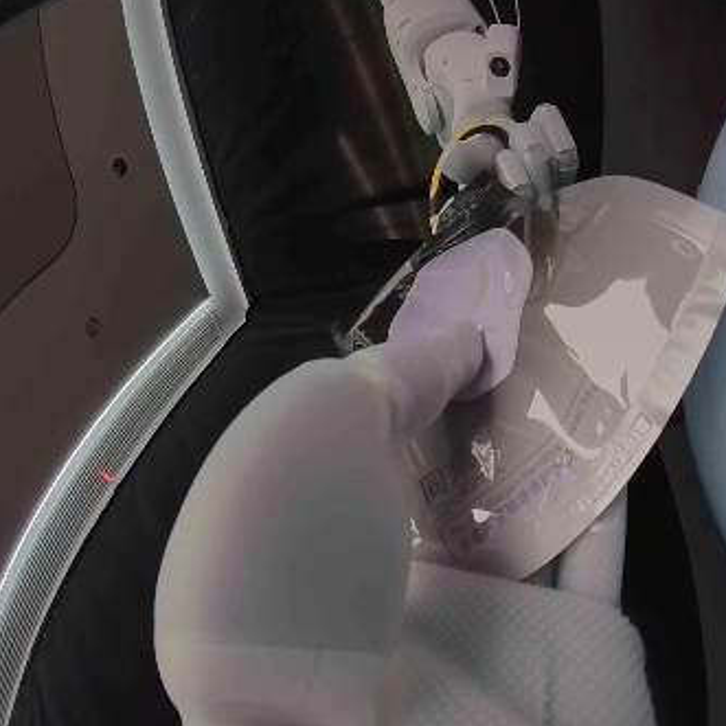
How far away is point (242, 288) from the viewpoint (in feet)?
5.567

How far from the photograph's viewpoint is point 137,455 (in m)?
1.092

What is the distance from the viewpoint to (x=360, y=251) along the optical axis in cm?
137.8

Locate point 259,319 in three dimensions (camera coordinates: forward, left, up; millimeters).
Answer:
(1664, 592, 210)

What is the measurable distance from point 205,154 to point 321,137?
0.665m

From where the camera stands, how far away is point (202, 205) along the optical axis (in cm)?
137.1

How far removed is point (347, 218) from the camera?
130.5 cm

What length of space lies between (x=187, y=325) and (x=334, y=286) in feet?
2.513

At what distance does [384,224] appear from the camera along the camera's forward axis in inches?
50.04

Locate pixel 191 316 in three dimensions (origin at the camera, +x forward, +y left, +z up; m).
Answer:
(1.389, 0.871, 0.207)

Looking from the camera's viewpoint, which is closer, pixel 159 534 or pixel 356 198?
pixel 159 534

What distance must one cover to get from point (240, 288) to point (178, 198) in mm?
554

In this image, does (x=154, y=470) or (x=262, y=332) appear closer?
(x=154, y=470)

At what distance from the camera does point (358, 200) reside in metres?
1.243

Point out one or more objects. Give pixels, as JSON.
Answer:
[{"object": "packet", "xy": [566, 384]}, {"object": "scissors", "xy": [446, 196]}]

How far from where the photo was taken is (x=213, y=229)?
57.46 inches

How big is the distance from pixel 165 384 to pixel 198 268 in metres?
0.503
